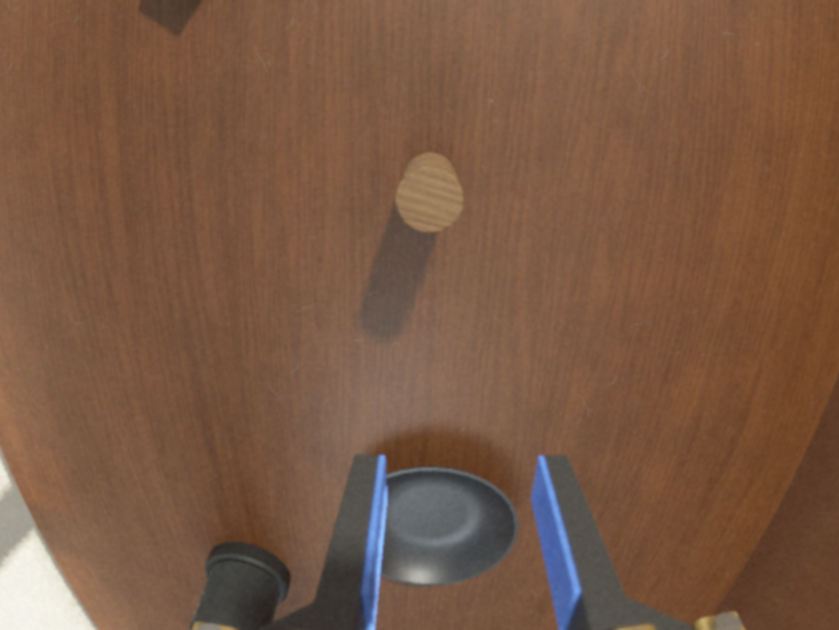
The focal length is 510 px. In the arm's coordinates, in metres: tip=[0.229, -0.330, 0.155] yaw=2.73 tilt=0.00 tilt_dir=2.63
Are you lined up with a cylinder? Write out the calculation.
Cylinder: pixel (429, 193)
Spot straight below the gripper: (440, 221)
Offset right in the image ≈ -0.008 m
Offset up in the image ≈ 0.033 m
Image right, in the arm's axes = (cos(yaw), sin(yaw)) = (cos(2.73), sin(2.73)) = (-0.916, 0.400)
Image up, in the arm's axes = (-sin(yaw), cos(yaw)) = (-0.400, -0.916)
Move = offset right × image right + offset up × image up = -0.008 × (-0.916, 0.400) + 0.033 × (-0.400, -0.916) = (-0.006, -0.033) m
Target = tip + move = (0.229, -0.330) + (-0.006, -0.033) = (0.223, -0.363) m
Length of the move = √((-0.006)² + (-0.033)²) = 0.034 m
Lined up (within 0.02 m)? 0.034 ≥ 0.02, so no
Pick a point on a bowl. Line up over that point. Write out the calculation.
Bowl: pixel (444, 526)
Spot straight below the gripper: (440, 221)
Offset right in the image ≈ 0.008 m
Offset up in the image ≈ -0.267 m
Image right, in the arm's axes = (cos(yaw), sin(yaw)) = (cos(2.73), sin(2.73)) = (-0.916, 0.400)
Image up, in the arm's axes = (-sin(yaw), cos(yaw)) = (-0.400, -0.916)
Move = offset right × image right + offset up × image up = 0.008 × (-0.916, 0.400) + (-0.267) × (-0.400, -0.916) = (0.099, 0.248) m
Target = tip + move = (0.229, -0.330) + (0.099, 0.248) = (0.328, -0.082) m
Length of the move = √(0.099² + 0.248²) = 0.267 m
Lined up before moving (within 0.02 m)? 0.267 ≥ 0.02, so no
